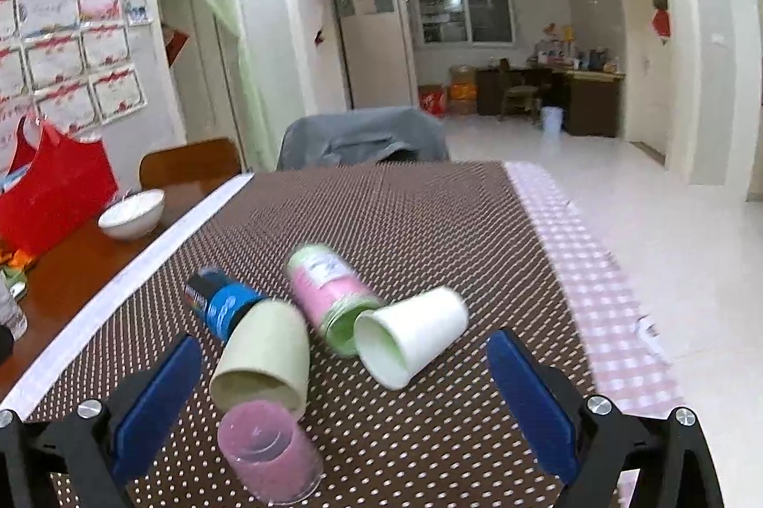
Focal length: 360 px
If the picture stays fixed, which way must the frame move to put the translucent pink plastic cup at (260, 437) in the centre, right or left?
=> left
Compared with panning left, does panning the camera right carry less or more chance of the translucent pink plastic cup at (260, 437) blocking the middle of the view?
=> less
